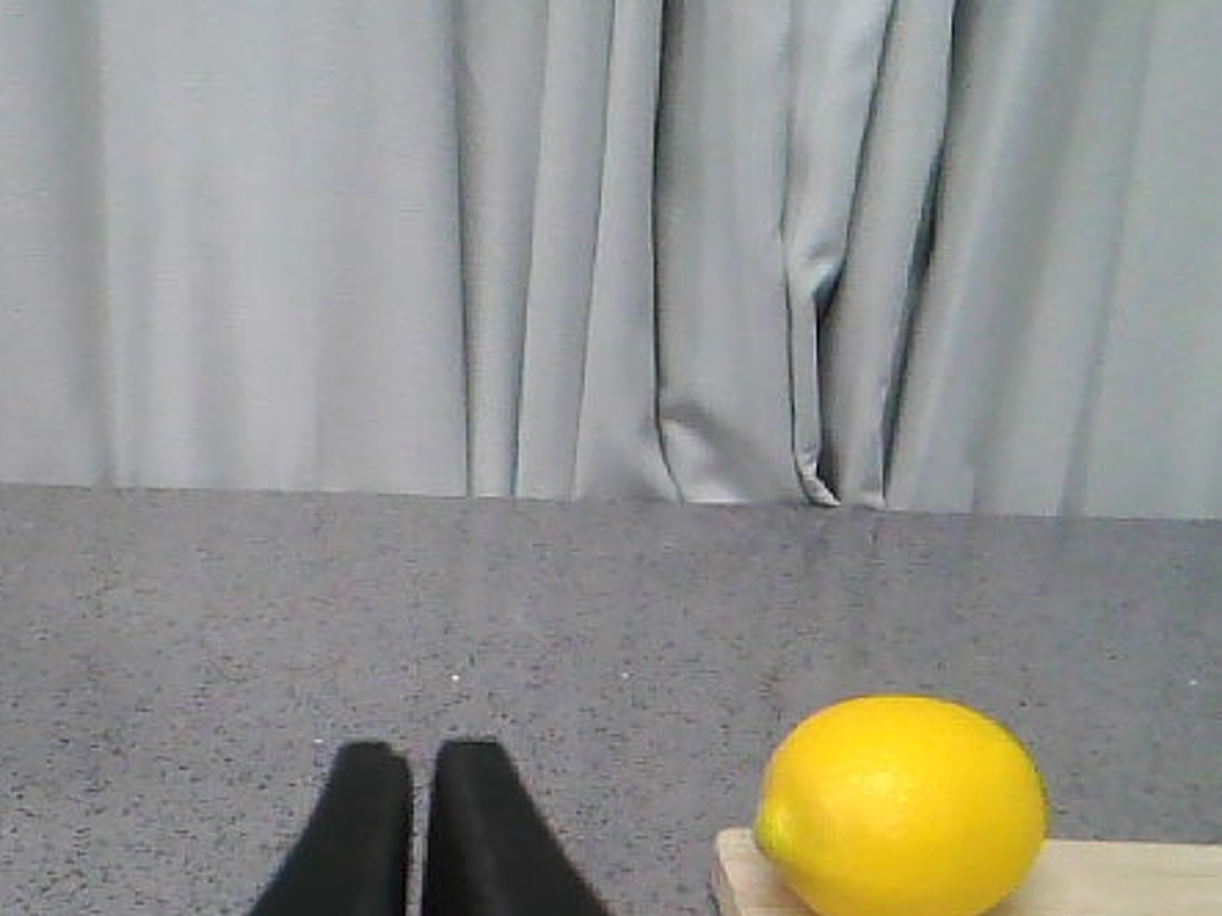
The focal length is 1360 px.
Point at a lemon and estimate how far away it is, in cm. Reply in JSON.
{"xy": [908, 812], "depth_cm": 37.2}
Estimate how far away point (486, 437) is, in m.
0.757
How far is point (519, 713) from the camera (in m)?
0.544
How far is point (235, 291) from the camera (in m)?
0.724
